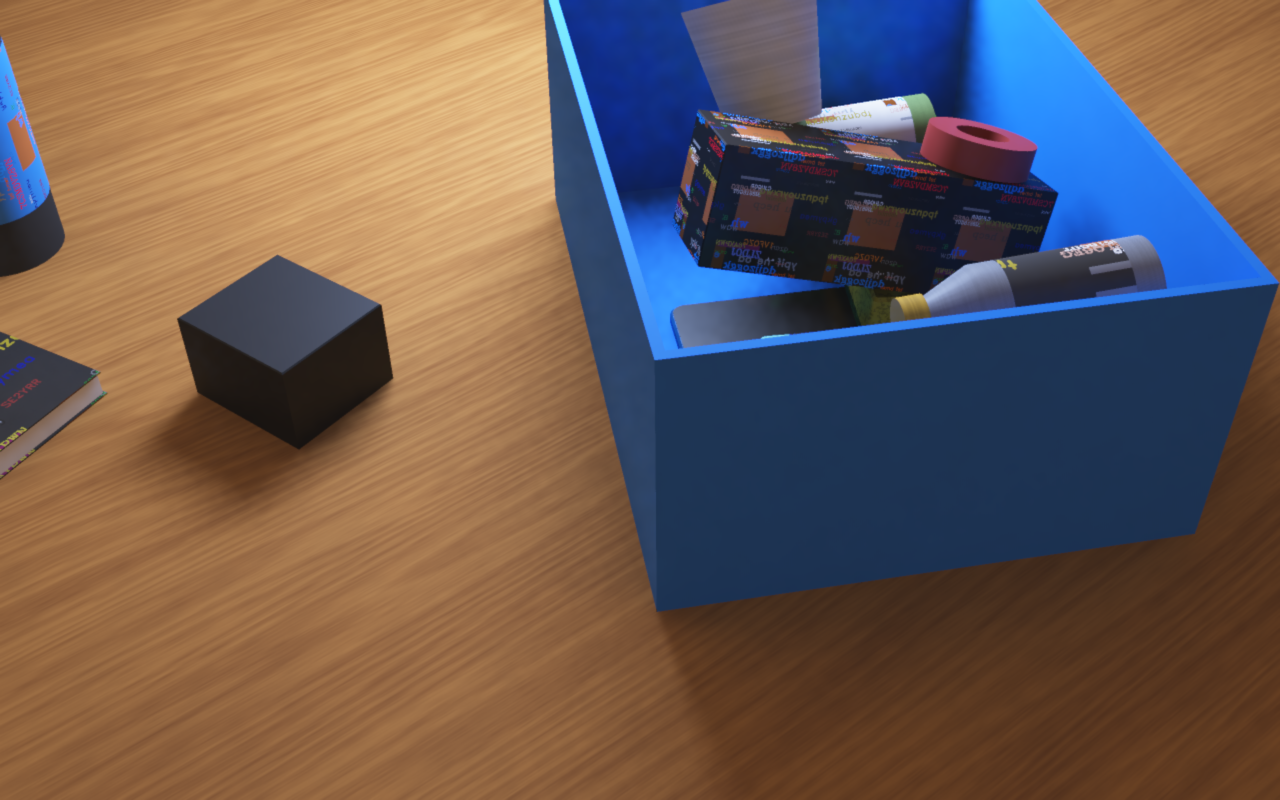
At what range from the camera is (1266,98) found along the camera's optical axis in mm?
1160

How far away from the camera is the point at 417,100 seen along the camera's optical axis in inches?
46.26

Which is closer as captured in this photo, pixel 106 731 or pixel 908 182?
pixel 106 731

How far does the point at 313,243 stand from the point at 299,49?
29.4cm

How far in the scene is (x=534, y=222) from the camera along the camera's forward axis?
40.99 inches

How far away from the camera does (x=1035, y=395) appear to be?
0.71m

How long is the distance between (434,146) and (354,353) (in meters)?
0.30

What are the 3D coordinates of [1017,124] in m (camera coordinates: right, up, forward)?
(0.247, 0.180, 0.957)

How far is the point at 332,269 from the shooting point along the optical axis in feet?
3.29

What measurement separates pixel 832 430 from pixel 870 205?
0.594ft

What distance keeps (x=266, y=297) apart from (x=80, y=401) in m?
0.13

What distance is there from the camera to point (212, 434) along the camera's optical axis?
87.5 centimetres

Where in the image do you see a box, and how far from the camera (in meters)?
(844, 207), 0.826 meters

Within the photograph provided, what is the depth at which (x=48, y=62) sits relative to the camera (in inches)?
48.49

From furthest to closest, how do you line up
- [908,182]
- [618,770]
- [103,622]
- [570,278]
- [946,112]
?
1. [946,112]
2. [570,278]
3. [908,182]
4. [103,622]
5. [618,770]

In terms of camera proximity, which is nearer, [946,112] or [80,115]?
[946,112]

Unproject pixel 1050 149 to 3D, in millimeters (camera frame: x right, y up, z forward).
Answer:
(255, 156, 912)

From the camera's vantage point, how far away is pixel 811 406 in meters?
0.69
